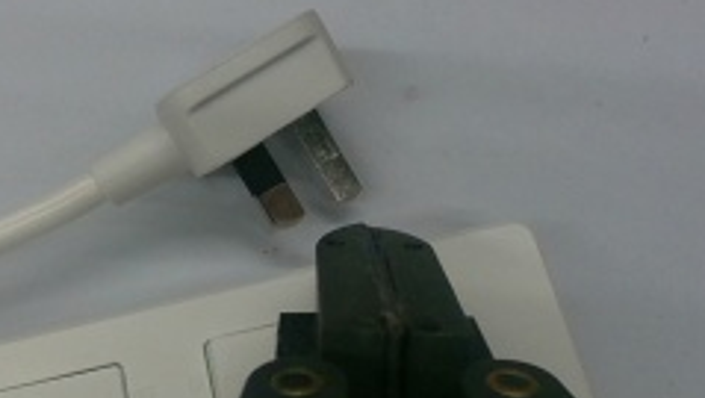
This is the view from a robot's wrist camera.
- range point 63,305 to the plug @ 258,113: 62mm
